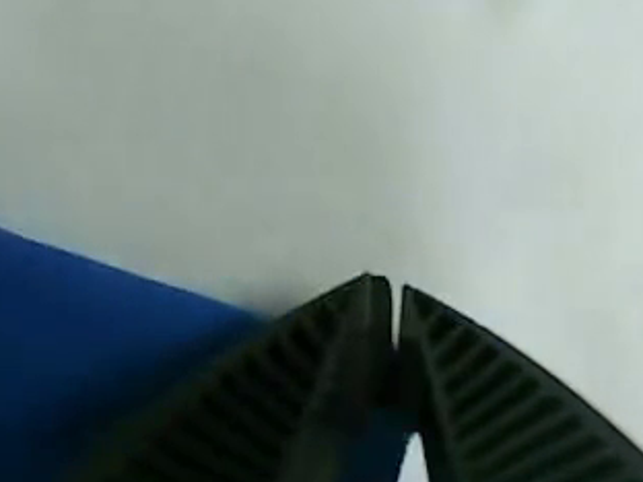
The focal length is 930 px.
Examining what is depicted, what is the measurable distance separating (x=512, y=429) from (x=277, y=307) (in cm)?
5.5

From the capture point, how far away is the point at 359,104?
5.68 inches

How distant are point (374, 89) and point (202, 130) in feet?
0.090

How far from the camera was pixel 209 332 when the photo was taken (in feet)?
0.475

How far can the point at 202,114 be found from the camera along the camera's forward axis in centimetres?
14.8

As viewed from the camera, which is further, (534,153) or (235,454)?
(534,153)

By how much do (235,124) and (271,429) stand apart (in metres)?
0.059

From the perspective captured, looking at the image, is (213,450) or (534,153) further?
(534,153)

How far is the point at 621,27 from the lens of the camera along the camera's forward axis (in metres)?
0.138

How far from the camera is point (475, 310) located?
0.142 meters

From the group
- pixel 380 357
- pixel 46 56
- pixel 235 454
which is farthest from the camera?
pixel 46 56

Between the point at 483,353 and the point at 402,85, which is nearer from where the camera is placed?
the point at 483,353

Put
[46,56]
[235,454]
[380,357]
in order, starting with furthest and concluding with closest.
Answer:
[46,56]
[380,357]
[235,454]

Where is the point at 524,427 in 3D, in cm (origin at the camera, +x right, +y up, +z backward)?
(2.2, -2.0, -10.1)

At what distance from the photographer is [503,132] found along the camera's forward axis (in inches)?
5.55

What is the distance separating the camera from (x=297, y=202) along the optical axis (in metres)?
0.146

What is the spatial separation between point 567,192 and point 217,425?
6.6 cm

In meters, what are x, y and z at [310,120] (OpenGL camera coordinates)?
(-0.002, 0.019, -0.146)

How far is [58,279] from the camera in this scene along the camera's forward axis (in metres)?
0.145

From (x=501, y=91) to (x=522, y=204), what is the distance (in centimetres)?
1.8

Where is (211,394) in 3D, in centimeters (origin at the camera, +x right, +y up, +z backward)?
(-1.2, -1.7, -11.0)

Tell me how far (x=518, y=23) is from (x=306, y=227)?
46 millimetres

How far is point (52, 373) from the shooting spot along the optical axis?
146mm
